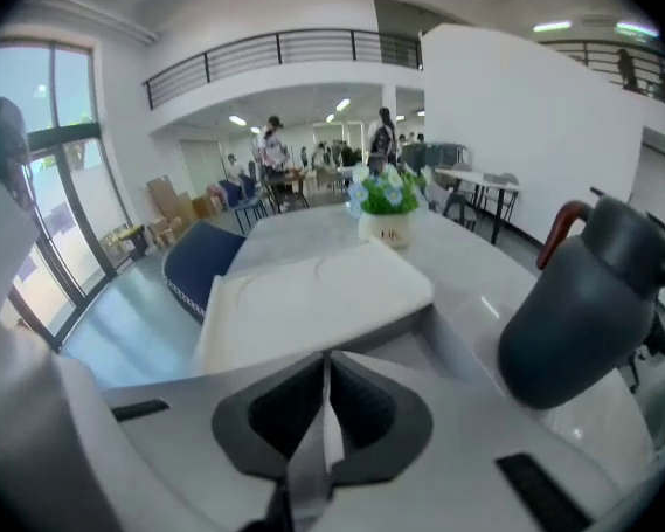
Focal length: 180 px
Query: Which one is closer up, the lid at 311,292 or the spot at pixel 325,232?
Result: the lid at 311,292
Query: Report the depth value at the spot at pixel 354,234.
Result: approximately 48.0 centimetres
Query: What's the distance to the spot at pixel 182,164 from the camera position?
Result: approximately 343.6 centimetres
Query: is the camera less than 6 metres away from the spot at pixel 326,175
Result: yes
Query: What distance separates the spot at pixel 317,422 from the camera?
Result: approximately 14.3 centimetres
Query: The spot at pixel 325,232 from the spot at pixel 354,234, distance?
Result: approximately 8.7 centimetres
